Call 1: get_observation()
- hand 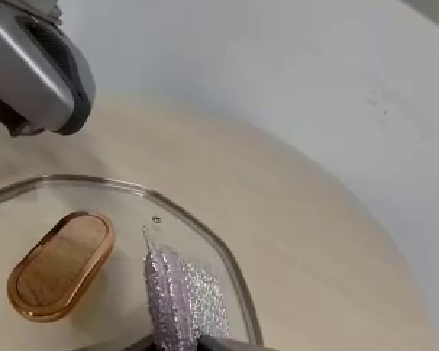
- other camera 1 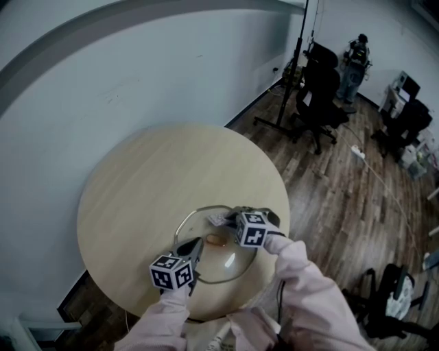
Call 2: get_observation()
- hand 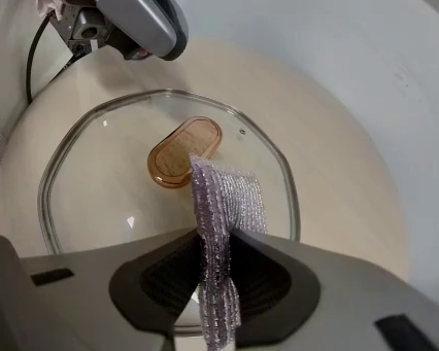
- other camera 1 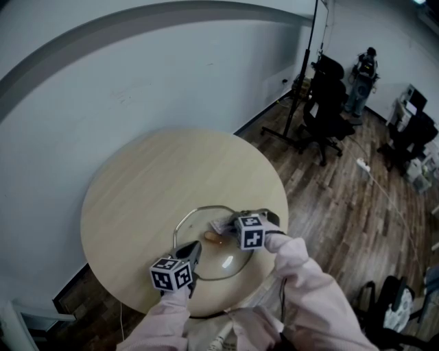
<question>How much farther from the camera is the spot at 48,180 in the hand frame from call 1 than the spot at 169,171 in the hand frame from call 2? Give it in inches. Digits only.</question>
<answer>4.4</answer>
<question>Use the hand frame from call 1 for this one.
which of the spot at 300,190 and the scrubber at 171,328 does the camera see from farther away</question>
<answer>spot at 300,190</answer>
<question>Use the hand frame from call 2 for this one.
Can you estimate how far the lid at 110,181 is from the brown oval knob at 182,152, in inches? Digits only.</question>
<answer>4.2</answer>
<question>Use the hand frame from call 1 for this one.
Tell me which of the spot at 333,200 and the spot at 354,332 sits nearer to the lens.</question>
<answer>spot at 354,332</answer>
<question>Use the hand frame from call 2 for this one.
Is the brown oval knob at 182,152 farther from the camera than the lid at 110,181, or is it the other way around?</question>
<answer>lid</answer>
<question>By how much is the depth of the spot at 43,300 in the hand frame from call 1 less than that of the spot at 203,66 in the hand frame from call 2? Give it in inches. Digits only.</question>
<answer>9.5</answer>
